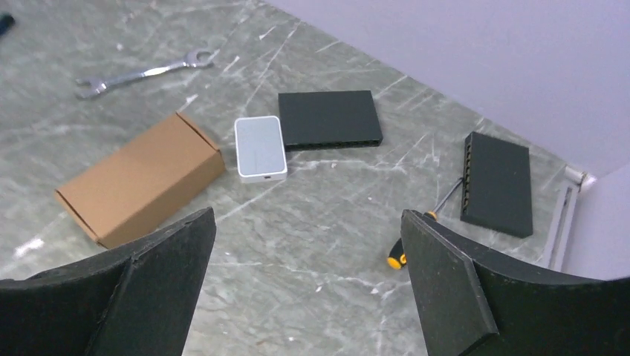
Q1. Size comparison in the real world: which is bigger, the small white case seen at (261, 157) or the box seen at (132, 190)?
[A] the small white case [B] the box
A1. [B]

Q2. Given that the box seen at (132, 190) won't move, must the small white case seen at (261, 157) go left or right to reach it?
[A] right [B] left
A2. [B]

